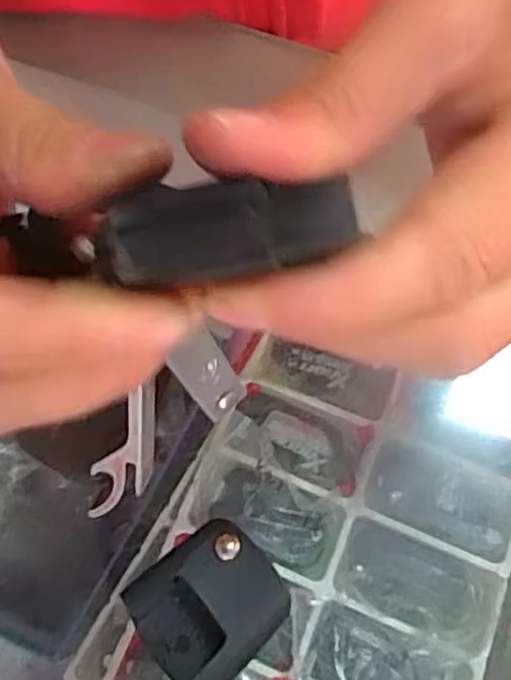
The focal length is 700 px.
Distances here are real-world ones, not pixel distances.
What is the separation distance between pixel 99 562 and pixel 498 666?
248mm

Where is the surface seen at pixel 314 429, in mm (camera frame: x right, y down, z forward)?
(34, 50, 403)

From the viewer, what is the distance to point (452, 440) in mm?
398

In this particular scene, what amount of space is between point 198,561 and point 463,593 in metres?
0.235

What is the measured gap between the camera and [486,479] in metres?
0.390

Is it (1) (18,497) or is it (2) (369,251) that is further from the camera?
(1) (18,497)

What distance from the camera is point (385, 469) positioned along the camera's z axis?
1.286ft

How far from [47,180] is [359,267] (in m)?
0.056

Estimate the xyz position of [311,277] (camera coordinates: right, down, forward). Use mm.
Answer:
(9, -10, 106)

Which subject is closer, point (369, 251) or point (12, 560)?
point (369, 251)

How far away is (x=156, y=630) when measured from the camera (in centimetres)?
19.5

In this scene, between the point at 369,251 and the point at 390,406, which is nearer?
the point at 369,251

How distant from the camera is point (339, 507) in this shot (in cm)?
38.9

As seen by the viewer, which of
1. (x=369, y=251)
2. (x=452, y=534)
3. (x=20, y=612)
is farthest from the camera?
(x=20, y=612)

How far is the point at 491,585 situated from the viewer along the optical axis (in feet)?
1.229

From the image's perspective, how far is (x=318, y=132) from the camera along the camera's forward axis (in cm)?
10.8

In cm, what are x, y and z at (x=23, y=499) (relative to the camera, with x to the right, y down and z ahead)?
(-15.2, 10.3, 47.9)

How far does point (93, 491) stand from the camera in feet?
1.599

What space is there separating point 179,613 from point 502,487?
9.68 inches

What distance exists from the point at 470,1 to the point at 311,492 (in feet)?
1.015

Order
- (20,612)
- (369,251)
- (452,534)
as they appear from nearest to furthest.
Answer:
(369,251) < (452,534) < (20,612)

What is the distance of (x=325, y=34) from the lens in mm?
277
